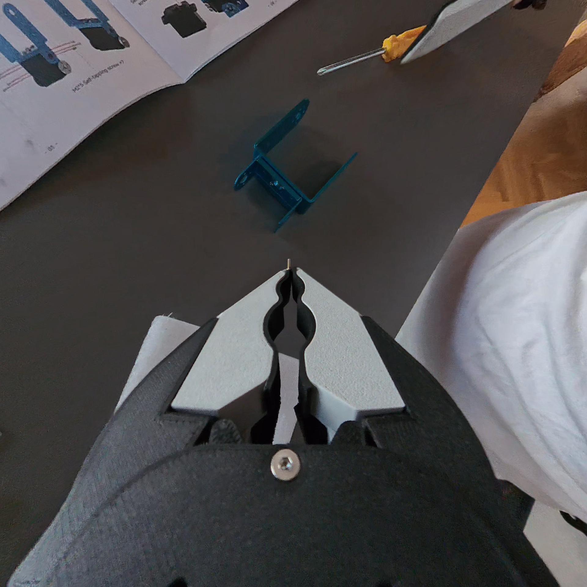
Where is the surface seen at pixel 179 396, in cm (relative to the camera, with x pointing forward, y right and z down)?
(6.8, -3.1, 2.8)

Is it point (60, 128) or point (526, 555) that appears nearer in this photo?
point (526, 555)

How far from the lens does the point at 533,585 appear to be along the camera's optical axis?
39 mm

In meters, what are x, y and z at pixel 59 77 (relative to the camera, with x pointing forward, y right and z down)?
(0.157, -0.149, -0.137)

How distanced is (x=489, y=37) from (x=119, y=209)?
40.0cm

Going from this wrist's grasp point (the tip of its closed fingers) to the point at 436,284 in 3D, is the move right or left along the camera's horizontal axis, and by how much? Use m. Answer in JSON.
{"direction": "right", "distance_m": 0.159}

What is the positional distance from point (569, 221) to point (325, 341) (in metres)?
0.264

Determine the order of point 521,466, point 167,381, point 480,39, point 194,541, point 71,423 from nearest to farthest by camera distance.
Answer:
point 194,541 → point 167,381 → point 71,423 → point 521,466 → point 480,39

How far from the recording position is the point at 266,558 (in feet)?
0.129

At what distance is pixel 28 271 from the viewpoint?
156 millimetres

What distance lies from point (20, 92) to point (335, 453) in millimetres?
260

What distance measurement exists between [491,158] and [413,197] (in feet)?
0.347

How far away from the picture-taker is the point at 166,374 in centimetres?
7.4

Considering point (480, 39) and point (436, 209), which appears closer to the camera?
point (436, 209)

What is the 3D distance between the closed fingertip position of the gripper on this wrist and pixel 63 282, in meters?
0.149

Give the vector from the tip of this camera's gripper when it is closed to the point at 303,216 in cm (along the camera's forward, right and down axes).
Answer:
(4.9, 0.9, -4.9)

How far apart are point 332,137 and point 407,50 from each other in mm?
69

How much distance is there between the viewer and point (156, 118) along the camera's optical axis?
17.9 centimetres

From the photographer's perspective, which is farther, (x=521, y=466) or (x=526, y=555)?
(x=521, y=466)

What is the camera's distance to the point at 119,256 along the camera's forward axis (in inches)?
6.65

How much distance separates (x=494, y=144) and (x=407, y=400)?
31.5cm

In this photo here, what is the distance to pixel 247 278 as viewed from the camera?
189 millimetres

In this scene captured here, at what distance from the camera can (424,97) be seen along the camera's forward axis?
0.775 feet

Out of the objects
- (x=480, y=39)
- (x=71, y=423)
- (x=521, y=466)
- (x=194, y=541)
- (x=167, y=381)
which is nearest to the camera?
(x=194, y=541)

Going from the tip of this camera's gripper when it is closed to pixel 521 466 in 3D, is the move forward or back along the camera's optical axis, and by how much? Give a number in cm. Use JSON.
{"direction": "forward", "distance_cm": 6.8}

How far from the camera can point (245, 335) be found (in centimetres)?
8.8

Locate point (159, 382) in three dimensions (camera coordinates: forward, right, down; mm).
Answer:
(71, -39, 26)
